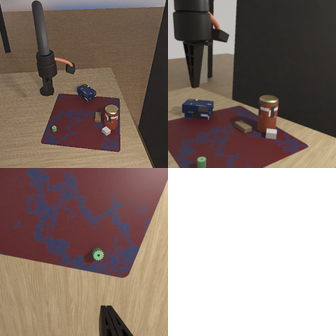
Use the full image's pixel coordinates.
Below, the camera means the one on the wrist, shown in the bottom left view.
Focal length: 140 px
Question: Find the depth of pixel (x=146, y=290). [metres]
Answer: About 0.376 metres.

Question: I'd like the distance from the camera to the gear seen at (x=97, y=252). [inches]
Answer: About 12.3 inches.

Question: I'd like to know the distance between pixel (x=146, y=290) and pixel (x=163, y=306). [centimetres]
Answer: About 7.4 centimetres.

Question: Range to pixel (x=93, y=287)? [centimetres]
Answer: About 35.9 centimetres.

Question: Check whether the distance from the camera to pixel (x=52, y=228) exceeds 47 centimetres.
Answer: No.

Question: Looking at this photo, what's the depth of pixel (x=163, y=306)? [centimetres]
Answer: About 39.5 centimetres.

